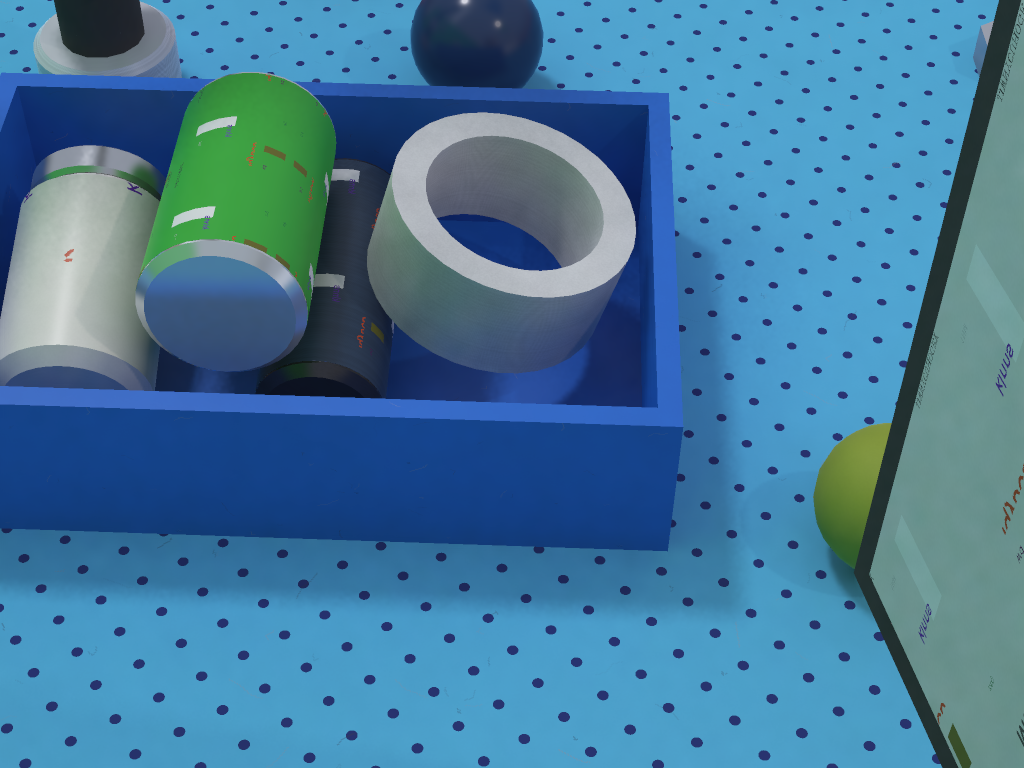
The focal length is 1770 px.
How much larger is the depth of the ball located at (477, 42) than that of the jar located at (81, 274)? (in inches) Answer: 5.7
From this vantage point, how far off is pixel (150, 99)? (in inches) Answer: 31.2
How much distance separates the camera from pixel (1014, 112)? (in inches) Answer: 14.6
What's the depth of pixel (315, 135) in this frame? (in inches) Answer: 28.8
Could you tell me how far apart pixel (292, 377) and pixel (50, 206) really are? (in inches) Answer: 5.1
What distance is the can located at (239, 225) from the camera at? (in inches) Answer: 26.2
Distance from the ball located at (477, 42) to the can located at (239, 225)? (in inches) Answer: 9.2
